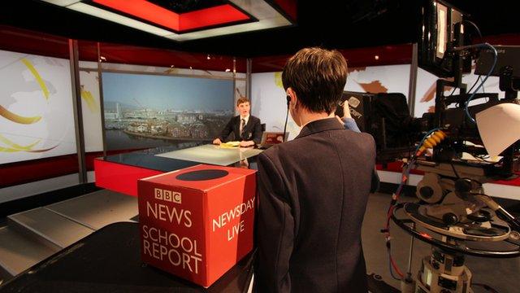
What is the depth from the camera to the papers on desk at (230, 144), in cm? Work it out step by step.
Edge pixels: (219, 144), (240, 144)
Actual size across the view ≈ 26.1 cm
Apparent size = 240 − 219 = 21 px
Focal length ≈ 270 px
Depth = focal length × actual size / apparent size = 270 × 26.1 / 21 = 335.6 cm
